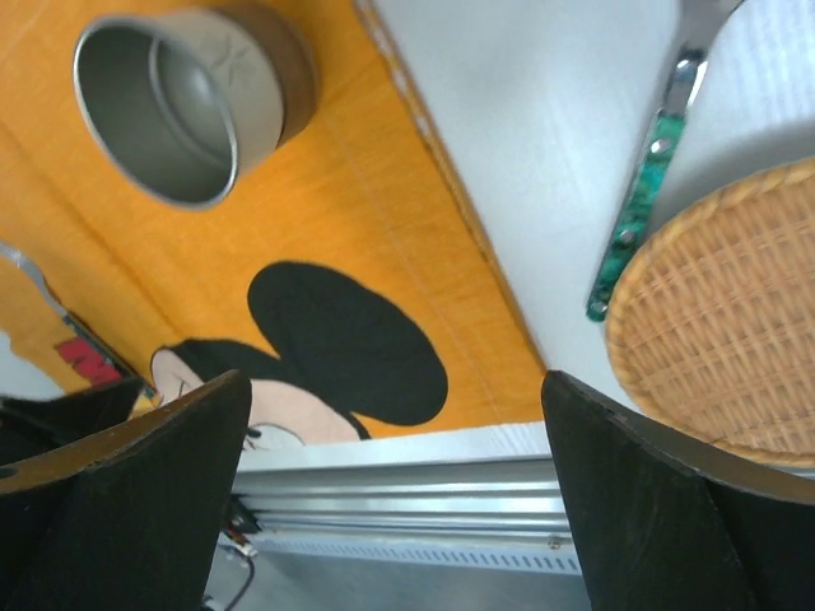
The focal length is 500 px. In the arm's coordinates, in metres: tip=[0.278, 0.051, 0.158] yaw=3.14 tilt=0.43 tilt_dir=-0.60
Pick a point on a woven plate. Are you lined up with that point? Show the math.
Woven plate: pixel (711, 330)
Spot straight below the gripper: (497, 193)
Error right in the picture ≈ 0.119 m
Error up in the picture ≈ -0.052 m
Picture right, in the arm's axes = (cos(yaw), sin(yaw)) = (cos(3.14), sin(3.14)) = (-1.000, 0.002)
Picture up, in the arm's axes = (-sin(yaw), cos(yaw)) = (-0.002, -1.000)
Move = error right × picture right + error up × picture up = 0.119 × (-1.000, 0.002) + (-0.052) × (-0.002, -1.000) = (-0.119, 0.052) m
Goal = tip + move = (0.278, 0.051) + (-0.119, 0.052) = (0.159, 0.103) m
Distance to move = √((-0.119)² + 0.052²) = 0.130 m
Lined up (within 0.02 m)? 0.130 ≥ 0.02, so no
